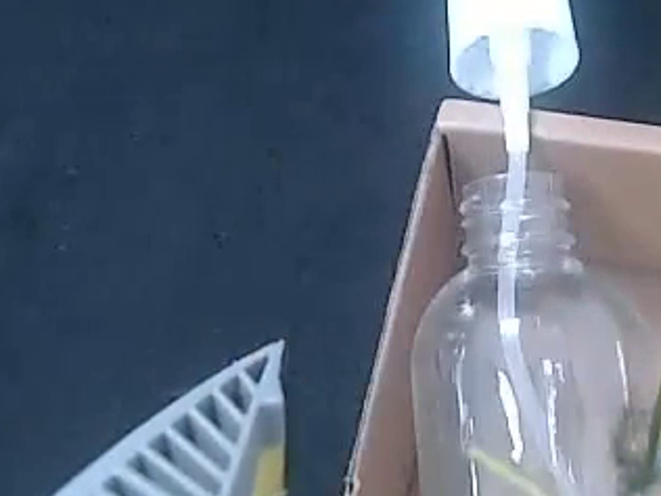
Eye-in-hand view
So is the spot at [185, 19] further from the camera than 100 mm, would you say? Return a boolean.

True

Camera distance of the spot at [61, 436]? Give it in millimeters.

220 mm

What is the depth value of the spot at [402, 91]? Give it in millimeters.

236 mm

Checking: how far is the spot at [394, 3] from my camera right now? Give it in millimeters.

247 mm

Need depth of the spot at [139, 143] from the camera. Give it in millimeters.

243 mm

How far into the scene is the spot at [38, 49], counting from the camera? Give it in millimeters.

261 mm

